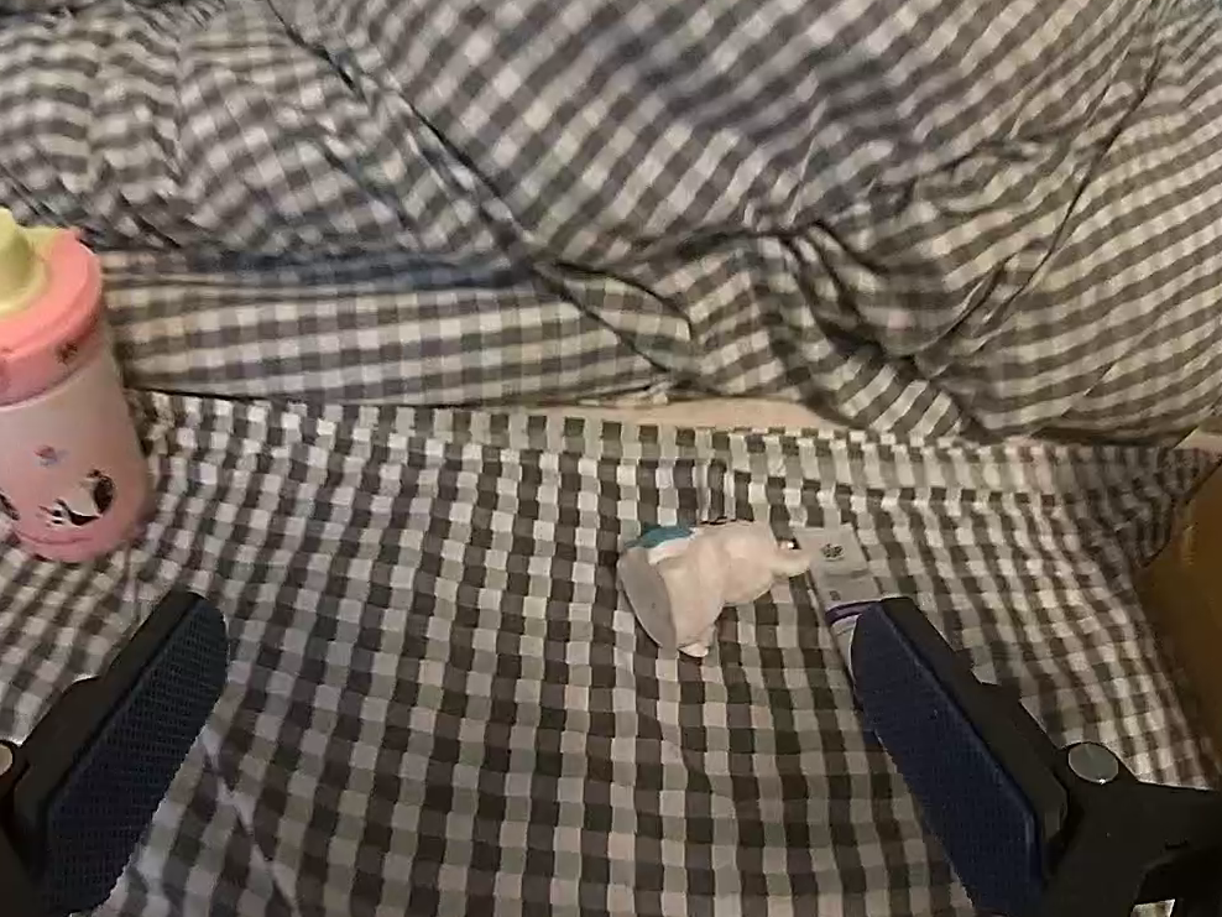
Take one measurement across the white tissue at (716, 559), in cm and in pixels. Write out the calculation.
Actual span ≈ 6.1 cm
Endpoints: (641, 623), (759, 523)
Span in pixels = √((759 - 641)² + (623 - 523)²) = 155 px
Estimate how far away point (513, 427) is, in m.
0.378
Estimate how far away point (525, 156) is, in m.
0.303
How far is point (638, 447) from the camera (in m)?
0.374
